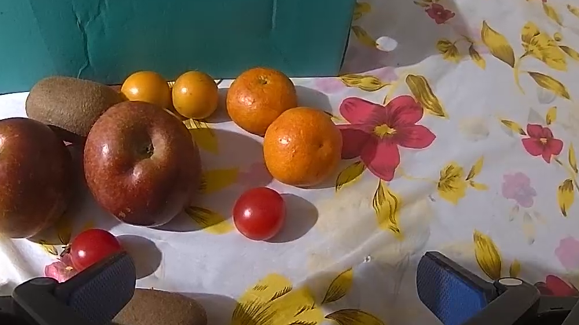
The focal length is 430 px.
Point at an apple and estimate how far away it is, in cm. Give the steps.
Position in the image: (141, 162)
Edge pixels: (90, 130), (191, 197)
Apparent size = √((191 − 90)² + (197 − 130)²) = 121 px
True size ≈ 6.5 cm
Depth = focal length × true size ÷ apparent size = 430 × 6.5 ÷ 121 = 23.1 cm
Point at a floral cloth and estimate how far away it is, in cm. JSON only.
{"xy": [517, 133], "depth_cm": 30.3}
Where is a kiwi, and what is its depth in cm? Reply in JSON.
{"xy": [67, 104], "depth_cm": 24.1}
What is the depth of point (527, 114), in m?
0.316
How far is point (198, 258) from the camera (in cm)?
23.4
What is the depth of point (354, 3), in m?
0.265
